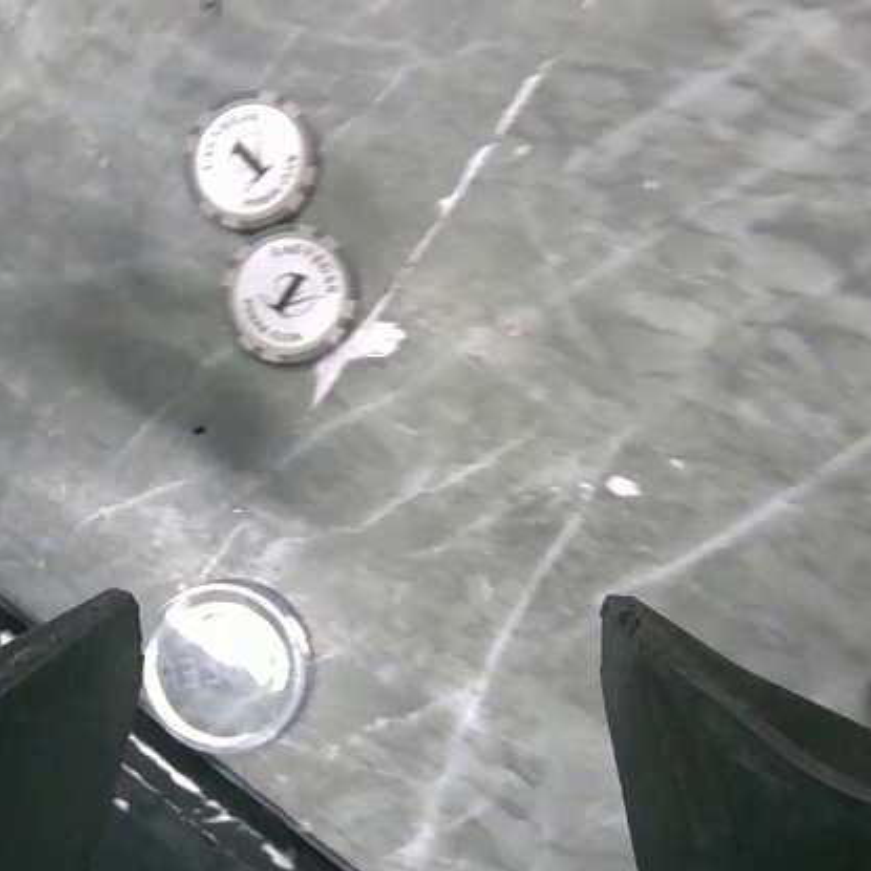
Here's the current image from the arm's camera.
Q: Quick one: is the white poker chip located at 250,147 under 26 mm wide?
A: No
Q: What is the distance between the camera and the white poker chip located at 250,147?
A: Roughly 261 mm
